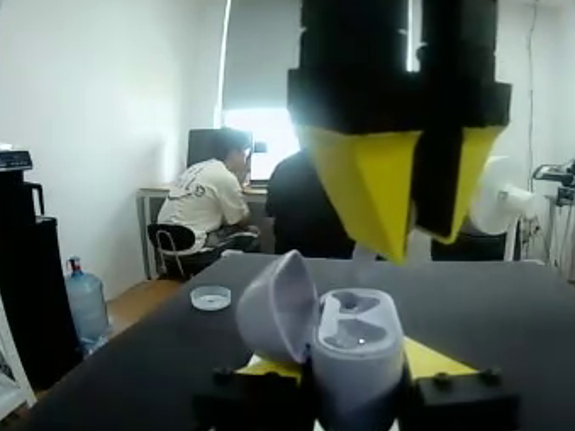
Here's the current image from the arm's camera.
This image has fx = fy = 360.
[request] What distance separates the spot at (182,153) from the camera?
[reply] ~2.905 meters
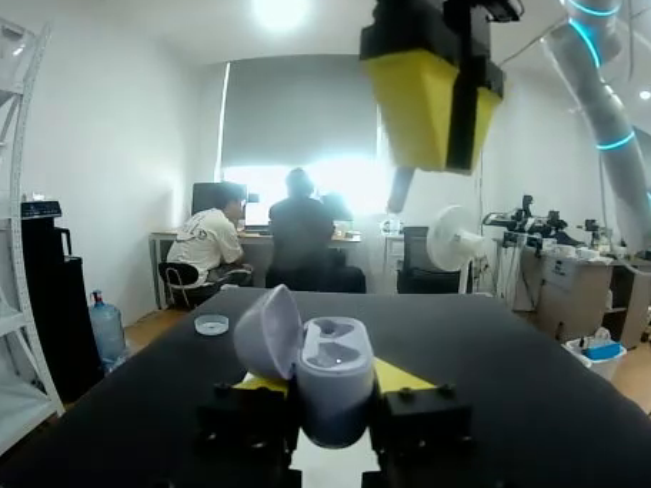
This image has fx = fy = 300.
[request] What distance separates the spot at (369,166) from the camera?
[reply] ~2.665 meters
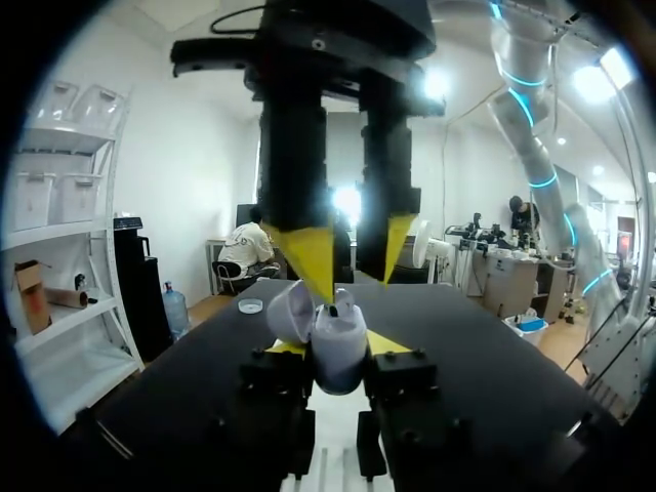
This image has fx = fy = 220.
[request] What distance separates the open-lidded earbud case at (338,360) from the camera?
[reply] ~0.082 meters
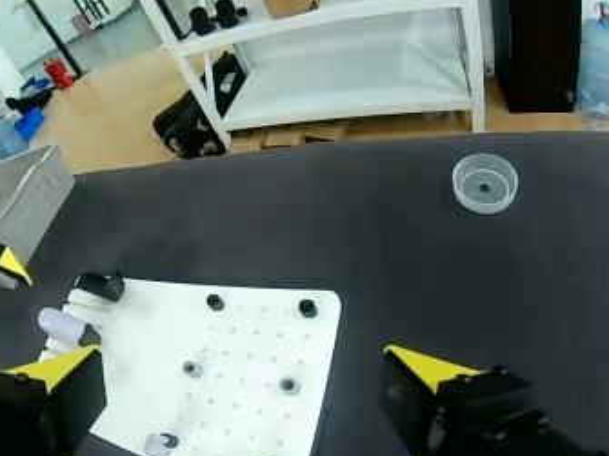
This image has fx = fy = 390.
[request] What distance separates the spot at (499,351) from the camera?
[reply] ~0.231 meters
